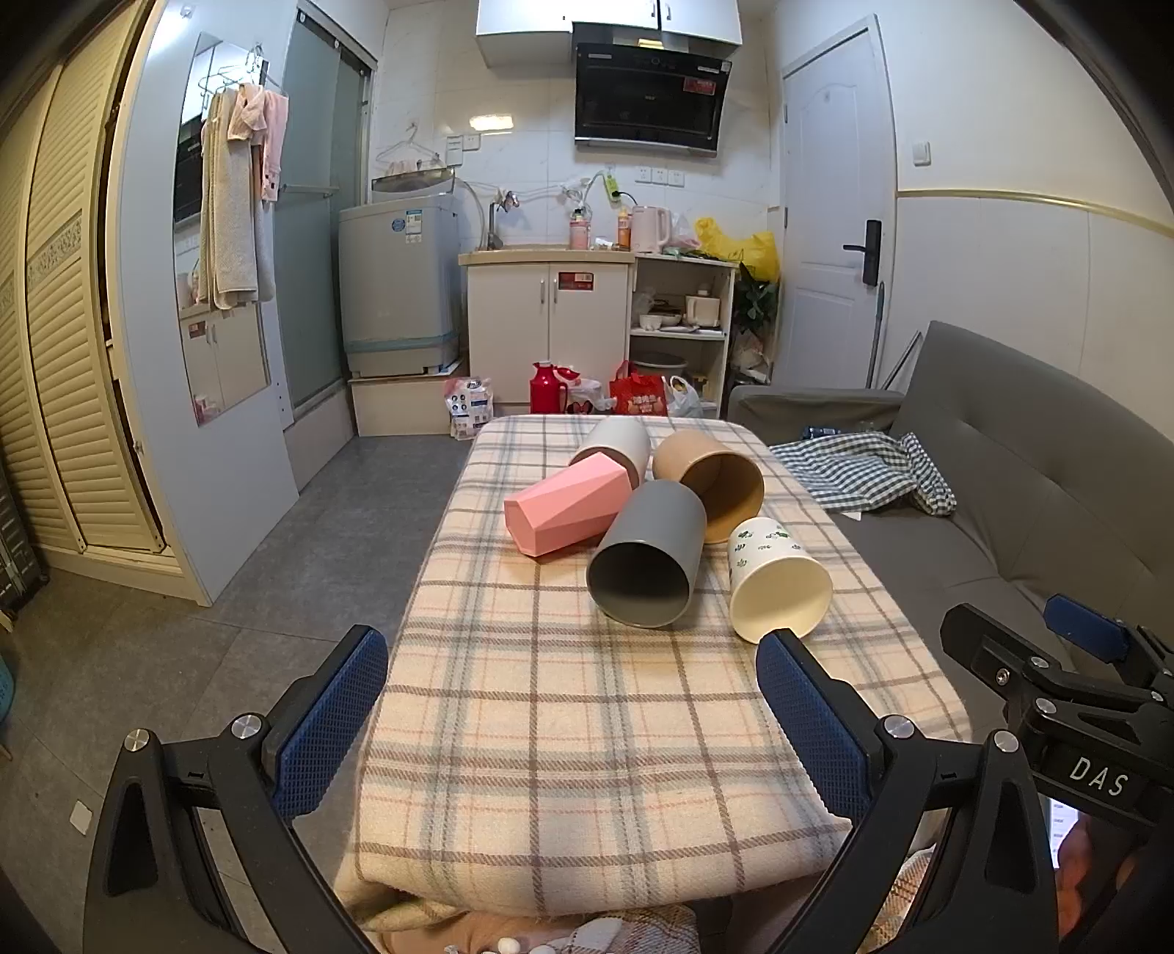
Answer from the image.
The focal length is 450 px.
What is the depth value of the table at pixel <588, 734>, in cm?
22.5
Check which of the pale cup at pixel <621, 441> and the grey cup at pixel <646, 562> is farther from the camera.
pale cup
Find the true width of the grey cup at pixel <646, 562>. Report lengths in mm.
67
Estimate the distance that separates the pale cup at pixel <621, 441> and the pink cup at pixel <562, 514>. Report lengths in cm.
11.0
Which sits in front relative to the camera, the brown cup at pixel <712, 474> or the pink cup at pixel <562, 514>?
pink cup
